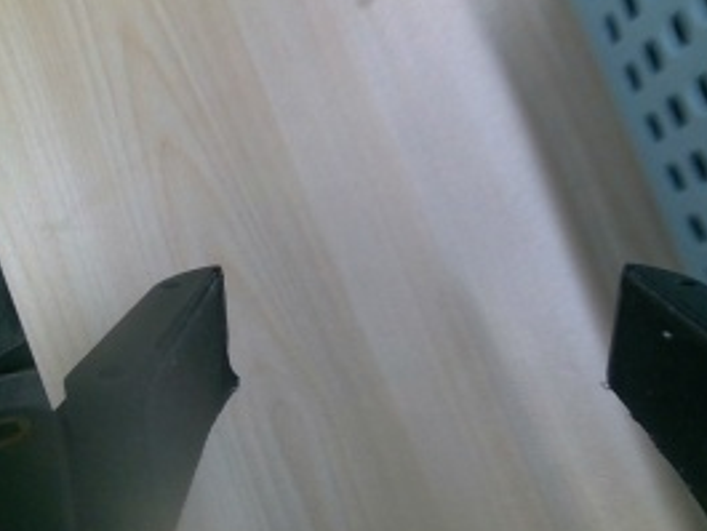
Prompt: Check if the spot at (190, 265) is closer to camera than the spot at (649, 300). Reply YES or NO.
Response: NO

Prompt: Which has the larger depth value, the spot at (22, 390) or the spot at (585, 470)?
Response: the spot at (22, 390)

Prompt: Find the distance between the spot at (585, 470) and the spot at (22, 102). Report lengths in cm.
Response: approx. 22.4 centimetres

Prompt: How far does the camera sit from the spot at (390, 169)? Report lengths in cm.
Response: approx. 18.7 centimetres

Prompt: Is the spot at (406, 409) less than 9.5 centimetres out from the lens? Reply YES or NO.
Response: NO

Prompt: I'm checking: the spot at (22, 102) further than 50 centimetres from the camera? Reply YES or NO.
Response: NO

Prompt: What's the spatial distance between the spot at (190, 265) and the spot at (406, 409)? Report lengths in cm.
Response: approx. 8.5 centimetres

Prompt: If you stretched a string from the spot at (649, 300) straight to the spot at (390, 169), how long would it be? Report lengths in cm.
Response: approx. 11.3 centimetres

